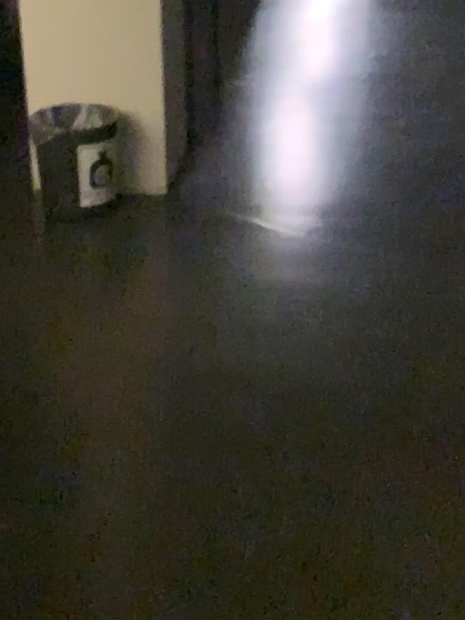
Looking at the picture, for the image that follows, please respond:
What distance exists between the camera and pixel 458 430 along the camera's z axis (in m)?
2.68

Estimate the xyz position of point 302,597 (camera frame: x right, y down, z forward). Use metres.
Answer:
(0.13, 0.52, 2.18)

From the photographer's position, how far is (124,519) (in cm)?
239

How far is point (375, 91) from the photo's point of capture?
5.00 m

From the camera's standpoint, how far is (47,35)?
3826mm

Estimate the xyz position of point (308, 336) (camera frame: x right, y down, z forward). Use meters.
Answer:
(0.19, 0.07, 3.08)

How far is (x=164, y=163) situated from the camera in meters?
3.97

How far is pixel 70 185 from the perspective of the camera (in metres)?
3.82

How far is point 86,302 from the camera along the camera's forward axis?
3.25 metres

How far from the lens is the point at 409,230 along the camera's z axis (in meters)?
3.68

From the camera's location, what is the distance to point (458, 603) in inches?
85.7

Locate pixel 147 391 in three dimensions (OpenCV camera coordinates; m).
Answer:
(-0.20, 0.19, 2.84)
